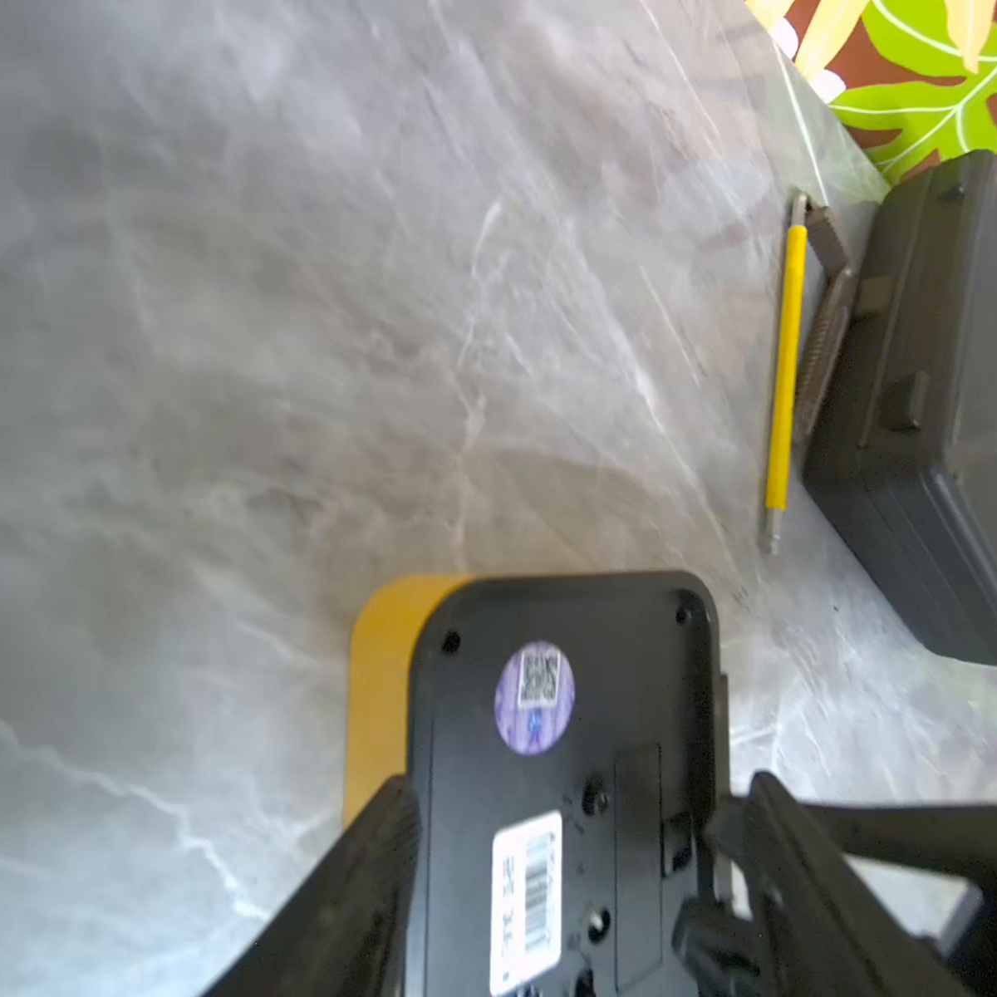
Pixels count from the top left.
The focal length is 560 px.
Operator: After exchanging the two side halves of this picture, would the right half contain the black case at (945,396)?
Robot: no
Operator: To keep the black case at (945,396) in the shot while discarding one half, right or left, which half goes?
Robot: left
